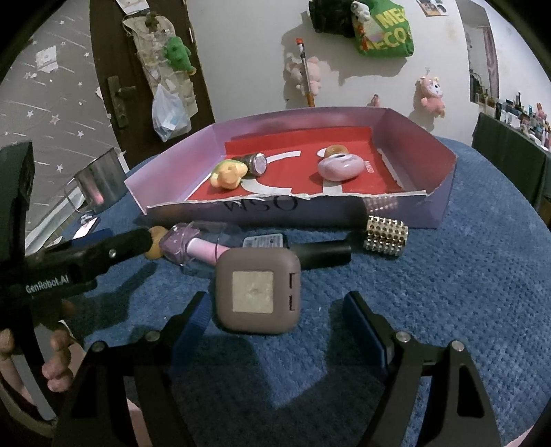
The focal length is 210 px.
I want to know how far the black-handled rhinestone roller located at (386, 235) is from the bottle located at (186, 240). 155 mm.
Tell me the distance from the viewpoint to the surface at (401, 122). 209 mm.
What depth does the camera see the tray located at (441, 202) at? 126 mm.
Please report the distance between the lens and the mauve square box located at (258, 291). 107 mm.
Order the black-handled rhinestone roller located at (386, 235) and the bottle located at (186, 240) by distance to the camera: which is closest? The black-handled rhinestone roller.
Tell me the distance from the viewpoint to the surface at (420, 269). 123 mm.
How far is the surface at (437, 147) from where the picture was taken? 130 mm.
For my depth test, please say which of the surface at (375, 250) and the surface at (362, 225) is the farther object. The surface at (362, 225).
